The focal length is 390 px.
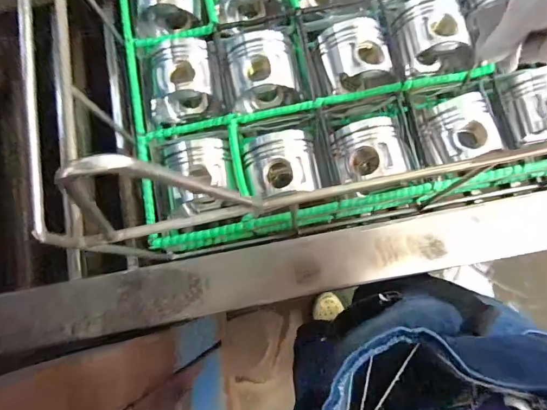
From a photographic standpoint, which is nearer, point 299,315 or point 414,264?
point 414,264

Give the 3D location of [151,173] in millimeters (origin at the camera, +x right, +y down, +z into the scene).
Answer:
(-72, -19, 236)

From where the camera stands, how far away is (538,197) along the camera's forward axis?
522 mm

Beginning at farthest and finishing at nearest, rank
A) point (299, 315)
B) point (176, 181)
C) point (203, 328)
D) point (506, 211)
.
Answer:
point (299, 315)
point (203, 328)
point (506, 211)
point (176, 181)

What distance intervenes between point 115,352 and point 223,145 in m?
0.317

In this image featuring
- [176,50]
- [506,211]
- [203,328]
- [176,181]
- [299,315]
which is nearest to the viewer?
[176,181]

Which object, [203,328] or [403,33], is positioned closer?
[403,33]

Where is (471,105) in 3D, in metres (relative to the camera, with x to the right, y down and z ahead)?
(0.289, -0.145, 0.545)

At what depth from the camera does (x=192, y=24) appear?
66.9 cm

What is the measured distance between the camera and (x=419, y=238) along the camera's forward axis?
1.901 ft

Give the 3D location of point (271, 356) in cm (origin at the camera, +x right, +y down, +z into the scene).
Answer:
(-0.3, 46.1, 119.9)

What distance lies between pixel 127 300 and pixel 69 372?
15.0 cm

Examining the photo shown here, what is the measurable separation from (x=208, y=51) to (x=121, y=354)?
0.451 m

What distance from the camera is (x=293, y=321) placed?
127.1cm

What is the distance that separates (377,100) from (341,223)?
0.204 m

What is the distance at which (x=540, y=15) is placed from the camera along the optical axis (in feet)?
1.181

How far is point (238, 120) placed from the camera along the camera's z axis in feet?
1.857

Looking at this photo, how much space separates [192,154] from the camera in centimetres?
57.0

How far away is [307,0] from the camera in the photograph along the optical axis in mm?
627

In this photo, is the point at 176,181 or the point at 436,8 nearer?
the point at 176,181

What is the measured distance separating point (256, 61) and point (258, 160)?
0.459 ft

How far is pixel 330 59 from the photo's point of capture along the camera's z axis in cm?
58.1

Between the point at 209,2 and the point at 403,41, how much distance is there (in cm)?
30.2
